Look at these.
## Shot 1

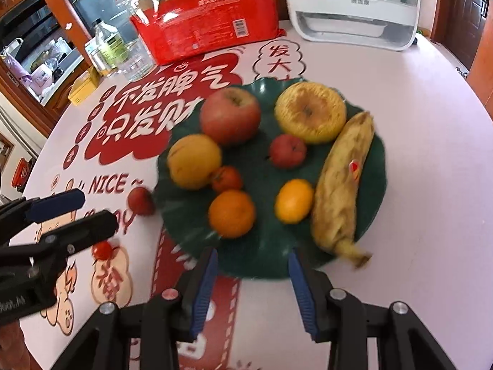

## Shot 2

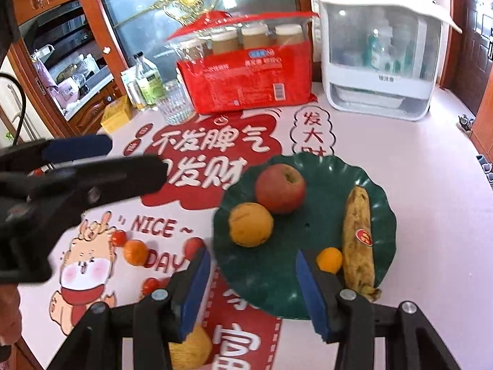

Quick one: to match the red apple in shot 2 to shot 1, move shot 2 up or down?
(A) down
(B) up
B
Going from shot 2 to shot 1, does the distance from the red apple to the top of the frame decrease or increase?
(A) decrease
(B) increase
A
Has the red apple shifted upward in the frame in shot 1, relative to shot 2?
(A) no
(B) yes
B
